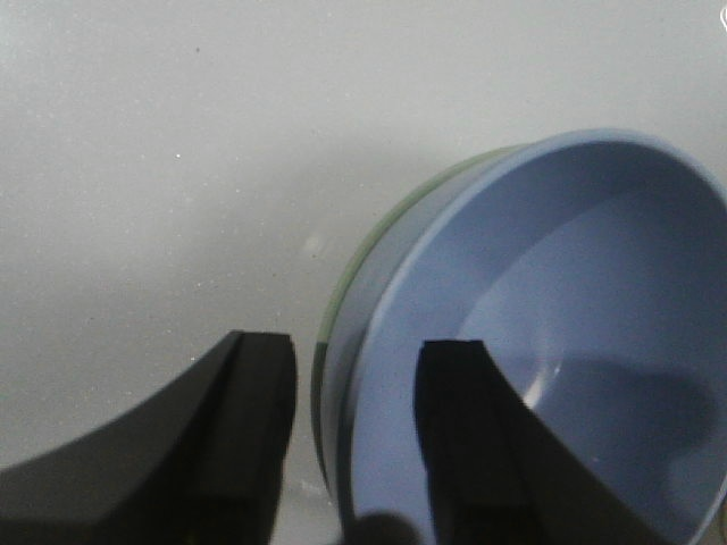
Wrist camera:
Seen from the camera, the point at (89, 59) lies at a depth of 183 mm.
Seen from the camera, the point at (105, 493) lies at a depth of 64 mm.
Seen from the camera, the point at (444, 453) lies at a depth of 83 mm.
Seen from the camera, the point at (654, 298) lies at a depth of 182 mm.
Seen from the camera, the point at (114, 335) lies at a depth of 188 mm.
